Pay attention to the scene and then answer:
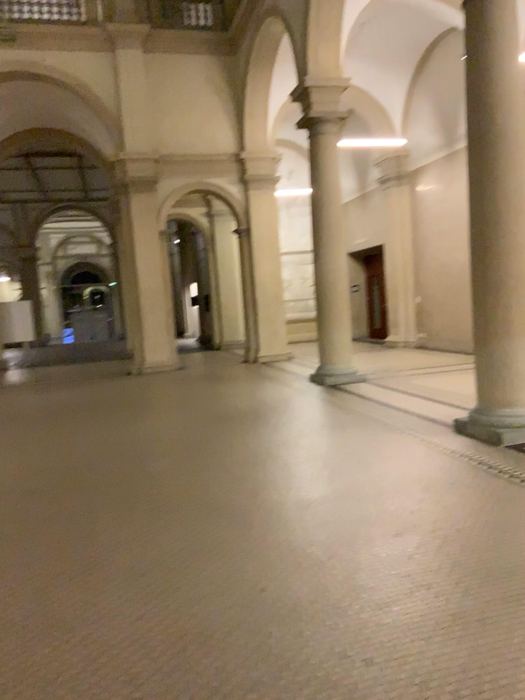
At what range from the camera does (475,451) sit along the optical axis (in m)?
4.87

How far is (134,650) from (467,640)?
1.36 m

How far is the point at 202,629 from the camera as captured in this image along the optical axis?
8.32ft

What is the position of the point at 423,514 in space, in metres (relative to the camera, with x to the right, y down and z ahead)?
(1.02, 1.08, 3.66)

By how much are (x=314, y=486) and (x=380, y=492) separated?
49cm

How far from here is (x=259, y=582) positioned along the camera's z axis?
2.92 metres

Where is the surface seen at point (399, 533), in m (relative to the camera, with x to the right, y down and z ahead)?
(0.80, 1.11, 3.40)

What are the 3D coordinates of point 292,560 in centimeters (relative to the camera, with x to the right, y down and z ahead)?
(17, 118, 314)

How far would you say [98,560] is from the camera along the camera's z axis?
3.28 m

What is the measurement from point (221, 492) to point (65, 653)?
1990 millimetres

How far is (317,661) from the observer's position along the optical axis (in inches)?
89.2

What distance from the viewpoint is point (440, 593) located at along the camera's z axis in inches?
106

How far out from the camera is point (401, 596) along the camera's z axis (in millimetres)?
2697

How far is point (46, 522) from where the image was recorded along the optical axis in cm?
392

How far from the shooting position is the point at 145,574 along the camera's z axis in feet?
10.1
